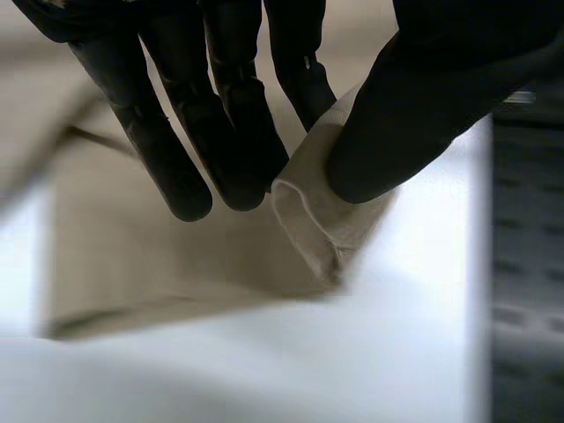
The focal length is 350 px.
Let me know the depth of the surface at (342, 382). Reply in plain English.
Looks like 234 mm.
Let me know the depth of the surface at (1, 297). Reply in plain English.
Looks like 246 mm.
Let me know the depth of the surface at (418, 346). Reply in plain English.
Looks like 241 mm.
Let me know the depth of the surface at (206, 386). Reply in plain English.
Looks like 228 mm.
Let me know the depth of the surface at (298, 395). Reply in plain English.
Looks like 231 mm.
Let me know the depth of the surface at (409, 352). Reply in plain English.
Looks like 239 mm.
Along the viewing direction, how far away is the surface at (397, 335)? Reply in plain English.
Roughly 243 mm from the viewpoint.
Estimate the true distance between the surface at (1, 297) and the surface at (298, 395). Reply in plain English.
I get 221 mm.
